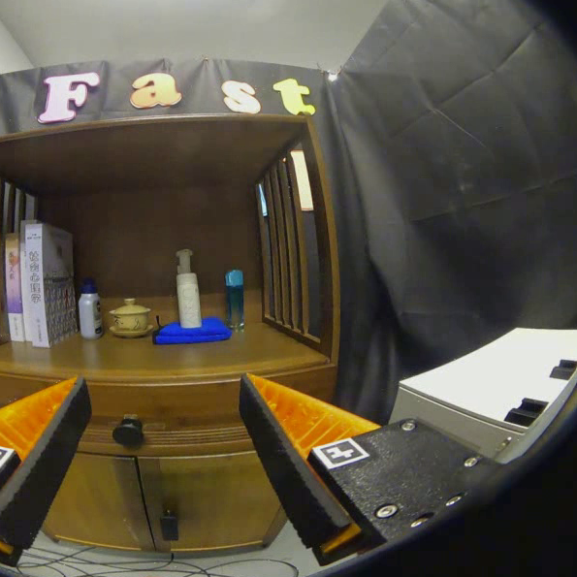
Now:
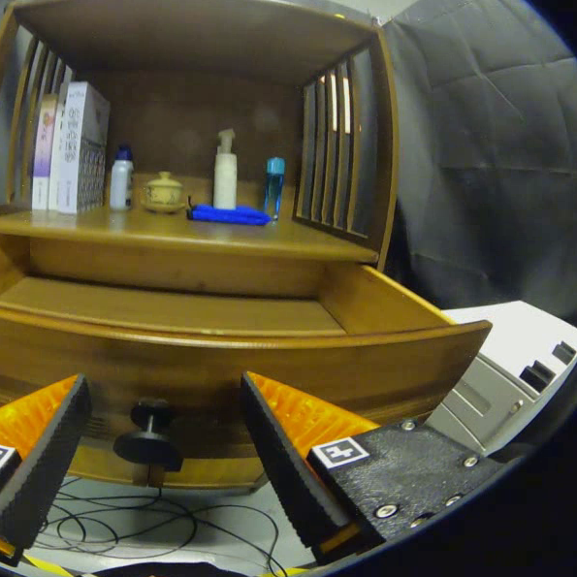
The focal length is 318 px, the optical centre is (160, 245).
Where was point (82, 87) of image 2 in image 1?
[38, 229]
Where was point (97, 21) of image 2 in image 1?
[43, 157]
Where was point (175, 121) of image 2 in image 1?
[135, 241]
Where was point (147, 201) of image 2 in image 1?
[116, 328]
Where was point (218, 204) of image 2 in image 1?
[184, 322]
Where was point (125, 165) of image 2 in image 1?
[91, 298]
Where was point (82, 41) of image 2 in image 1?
[35, 173]
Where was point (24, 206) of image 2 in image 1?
[3, 339]
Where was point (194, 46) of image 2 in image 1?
[138, 169]
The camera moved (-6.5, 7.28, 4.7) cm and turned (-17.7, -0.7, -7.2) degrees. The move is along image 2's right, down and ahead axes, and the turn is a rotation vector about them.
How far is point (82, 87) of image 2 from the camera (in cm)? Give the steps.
In image 1: (38, 229)
Lens distortion: too large to triangulate
Depth by eye ≈ 44.5 cm
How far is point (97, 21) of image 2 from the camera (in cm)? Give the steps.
In image 1: (43, 157)
Lens distortion: too large to triangulate
Depth by eye ≈ 37.6 cm
